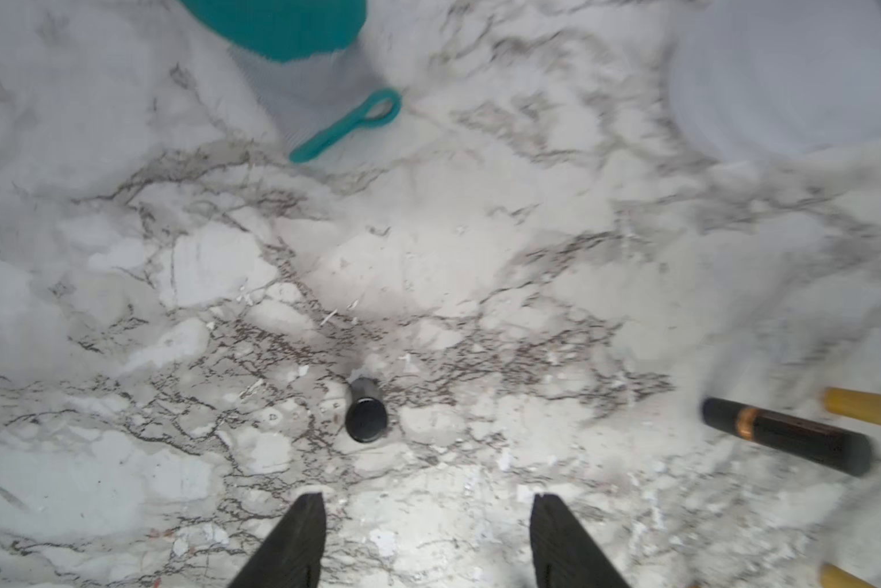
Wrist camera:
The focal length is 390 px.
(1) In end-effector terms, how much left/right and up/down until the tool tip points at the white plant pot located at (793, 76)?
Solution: Needs 16.7 cm right and 9.0 cm up to point at the white plant pot located at (793, 76).
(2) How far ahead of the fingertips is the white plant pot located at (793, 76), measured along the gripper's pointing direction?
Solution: 13.5 cm in the pointing direction.
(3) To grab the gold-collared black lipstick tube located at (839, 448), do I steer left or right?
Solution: Confirmed: right.
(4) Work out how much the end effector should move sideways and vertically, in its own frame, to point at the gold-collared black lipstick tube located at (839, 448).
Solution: To center the gold-collared black lipstick tube located at (839, 448) on the tool axis, the gripper moves 20.7 cm right and 6.4 cm down.
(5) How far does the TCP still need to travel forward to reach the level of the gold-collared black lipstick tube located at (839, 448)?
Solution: Approximately 7.6 cm.
